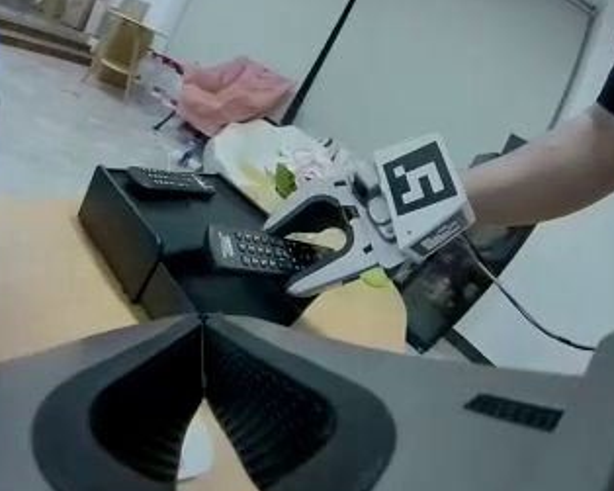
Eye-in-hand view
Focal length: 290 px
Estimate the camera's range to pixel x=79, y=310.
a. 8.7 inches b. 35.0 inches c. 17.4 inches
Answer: a. 8.7 inches
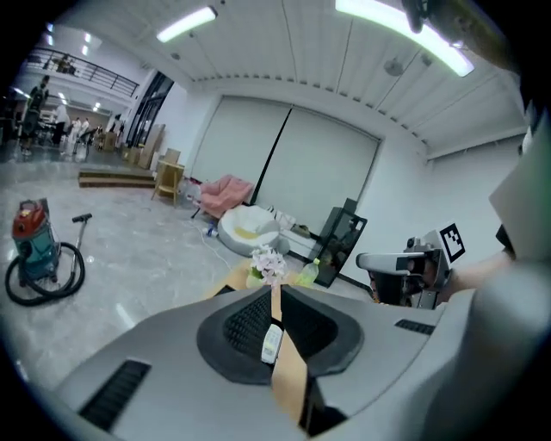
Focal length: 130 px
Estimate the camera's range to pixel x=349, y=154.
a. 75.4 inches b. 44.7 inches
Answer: a. 75.4 inches
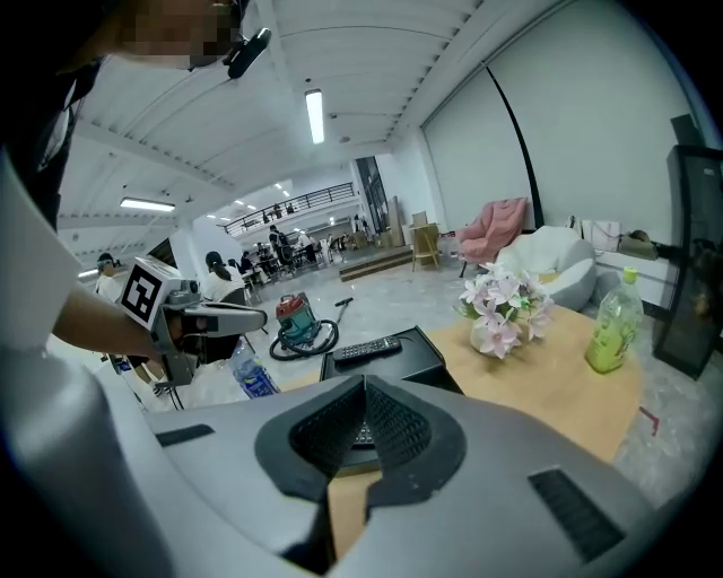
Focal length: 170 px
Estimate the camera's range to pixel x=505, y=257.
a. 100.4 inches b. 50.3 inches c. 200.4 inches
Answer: b. 50.3 inches
